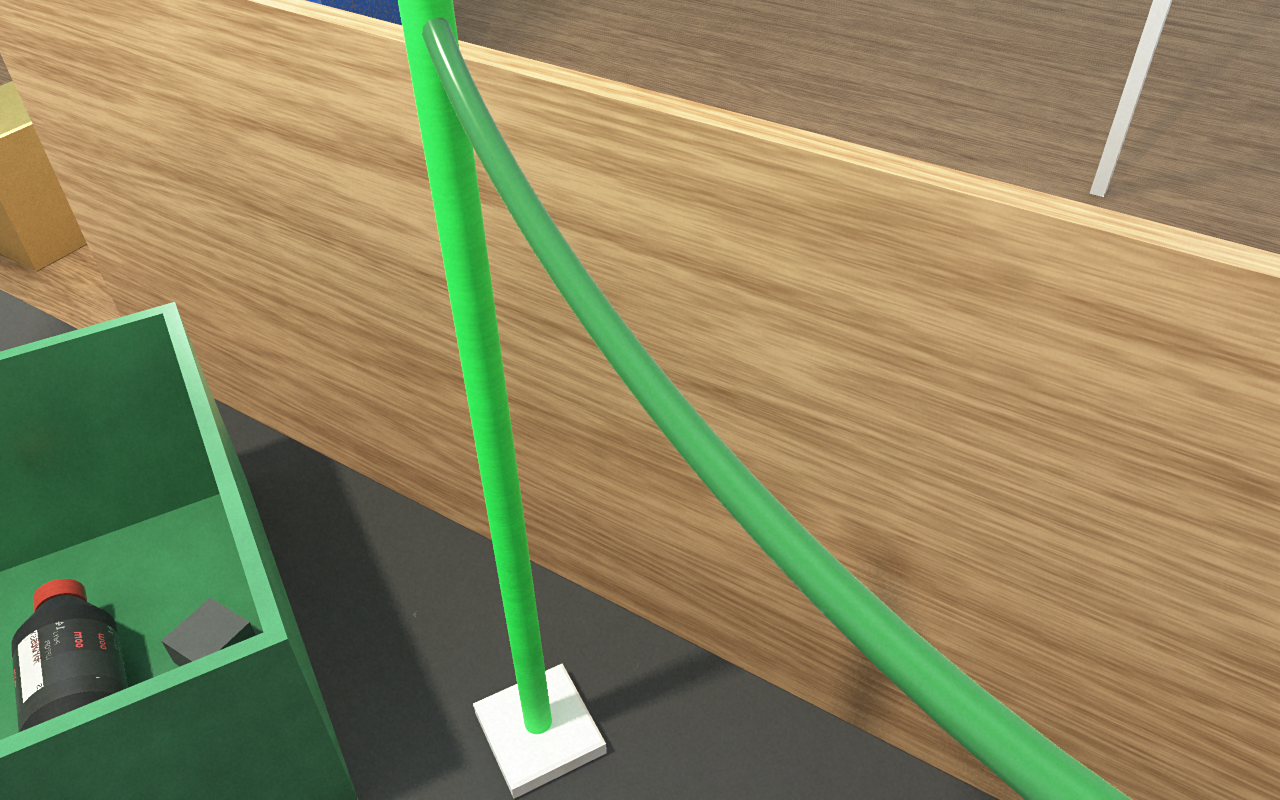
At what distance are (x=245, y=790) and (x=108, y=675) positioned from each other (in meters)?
0.140

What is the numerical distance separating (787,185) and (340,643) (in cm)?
41.0

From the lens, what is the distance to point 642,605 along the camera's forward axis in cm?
88.0

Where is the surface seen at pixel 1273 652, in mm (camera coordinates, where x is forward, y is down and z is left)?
(547, 139, -349)

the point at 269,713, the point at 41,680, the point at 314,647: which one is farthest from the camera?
the point at 314,647

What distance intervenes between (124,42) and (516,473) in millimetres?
596

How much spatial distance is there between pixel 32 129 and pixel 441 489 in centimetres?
180.2

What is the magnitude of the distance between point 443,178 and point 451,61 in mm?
48

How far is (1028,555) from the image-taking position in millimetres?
602

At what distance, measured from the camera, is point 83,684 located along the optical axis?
0.572m

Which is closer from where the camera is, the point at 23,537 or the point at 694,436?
the point at 694,436

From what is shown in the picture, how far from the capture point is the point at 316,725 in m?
0.508

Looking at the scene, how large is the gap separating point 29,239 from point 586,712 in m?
2.207

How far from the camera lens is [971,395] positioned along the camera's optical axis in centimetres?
55.5

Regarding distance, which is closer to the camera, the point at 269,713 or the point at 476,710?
the point at 269,713

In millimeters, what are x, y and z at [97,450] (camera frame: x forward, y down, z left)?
(683, 35, 373)

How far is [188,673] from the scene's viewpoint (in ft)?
1.466

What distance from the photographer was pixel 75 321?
2158 mm

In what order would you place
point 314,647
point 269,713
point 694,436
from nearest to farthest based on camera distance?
point 694,436 < point 269,713 < point 314,647

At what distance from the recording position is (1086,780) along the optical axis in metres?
0.140

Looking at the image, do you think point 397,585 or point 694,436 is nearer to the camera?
point 694,436

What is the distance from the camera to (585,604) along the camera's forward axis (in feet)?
2.226

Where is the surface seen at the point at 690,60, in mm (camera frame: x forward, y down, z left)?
(3119, -1065, -158)
